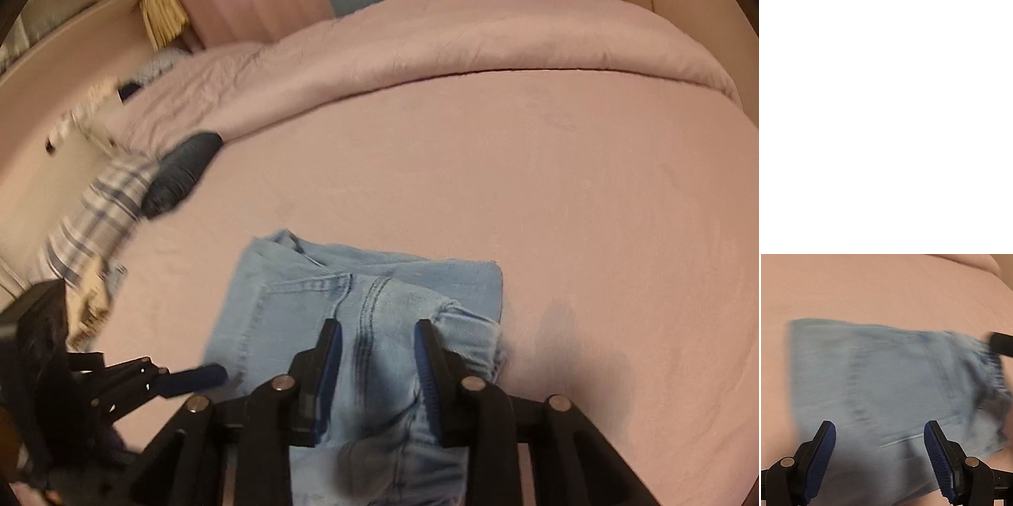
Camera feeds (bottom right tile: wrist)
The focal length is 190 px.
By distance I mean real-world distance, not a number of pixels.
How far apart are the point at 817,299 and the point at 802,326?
0.088 m

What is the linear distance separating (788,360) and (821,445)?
147 mm

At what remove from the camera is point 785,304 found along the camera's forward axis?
0.795ft

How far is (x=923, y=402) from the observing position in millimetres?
186

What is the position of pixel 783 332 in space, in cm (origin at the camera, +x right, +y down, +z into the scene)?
(-13.0, -6.0, 21.6)

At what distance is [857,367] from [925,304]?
8.31 inches

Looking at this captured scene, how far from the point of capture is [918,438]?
16.2 cm

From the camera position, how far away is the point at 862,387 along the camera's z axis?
0.593 ft

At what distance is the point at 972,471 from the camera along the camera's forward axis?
6.7 cm

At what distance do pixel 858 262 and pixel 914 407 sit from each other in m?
0.341

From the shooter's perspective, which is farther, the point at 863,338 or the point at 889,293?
the point at 889,293

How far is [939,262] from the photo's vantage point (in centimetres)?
48.7

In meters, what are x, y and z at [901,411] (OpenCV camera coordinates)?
(0.014, 0.029, 0.175)

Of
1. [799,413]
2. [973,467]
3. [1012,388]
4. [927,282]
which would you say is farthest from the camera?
[927,282]

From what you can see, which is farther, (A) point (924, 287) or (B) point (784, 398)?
(A) point (924, 287)

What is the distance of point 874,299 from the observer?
299 mm

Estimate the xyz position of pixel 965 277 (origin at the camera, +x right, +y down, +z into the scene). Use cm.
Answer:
(23.1, -29.5, 47.7)

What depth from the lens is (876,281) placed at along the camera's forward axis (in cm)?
33.3

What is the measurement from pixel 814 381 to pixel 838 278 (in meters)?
0.232

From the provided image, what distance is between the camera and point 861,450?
0.148m

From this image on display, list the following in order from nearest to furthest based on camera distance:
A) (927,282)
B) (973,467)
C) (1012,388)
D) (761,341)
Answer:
(973,467) < (761,341) < (1012,388) < (927,282)

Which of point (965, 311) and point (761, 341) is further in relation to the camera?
point (965, 311)

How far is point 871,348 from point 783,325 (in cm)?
12.5
